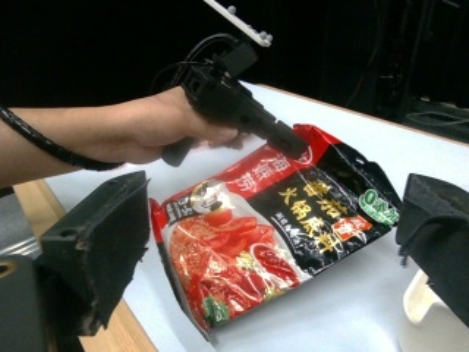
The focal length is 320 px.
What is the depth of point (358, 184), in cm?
28.8
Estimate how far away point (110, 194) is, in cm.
8.0
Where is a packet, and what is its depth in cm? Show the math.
Position in the image: (258, 228)
Opposite edges: (168, 274), (369, 162)
Span in pixels = sqrt((369 - 168)^2 + (274 - 162)^2) = 230 px
Actual span ≈ 20.7 cm
Distance from the camera = focal length * actual span / span in pixels = 320 * 20.7 / 230 = 28.8 cm
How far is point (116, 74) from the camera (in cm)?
123.9
